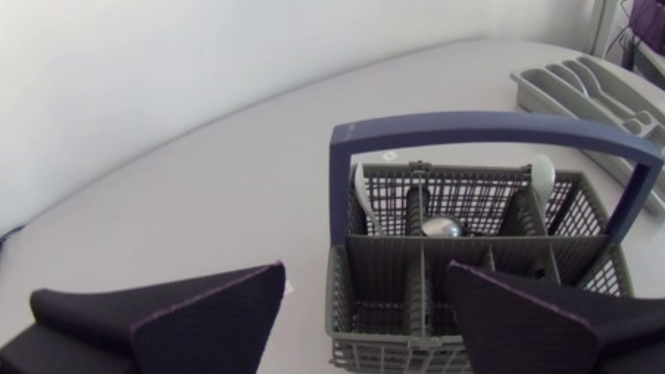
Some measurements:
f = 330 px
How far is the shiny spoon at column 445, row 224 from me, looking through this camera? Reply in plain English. 0.242 meters or so.
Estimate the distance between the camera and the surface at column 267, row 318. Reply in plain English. Looks like 0.100 meters.
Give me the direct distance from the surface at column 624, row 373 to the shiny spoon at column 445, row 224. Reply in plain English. Estimated: 0.212 meters.
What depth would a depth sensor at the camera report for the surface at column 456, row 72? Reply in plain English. Roughly 0.615 meters from the viewpoint.
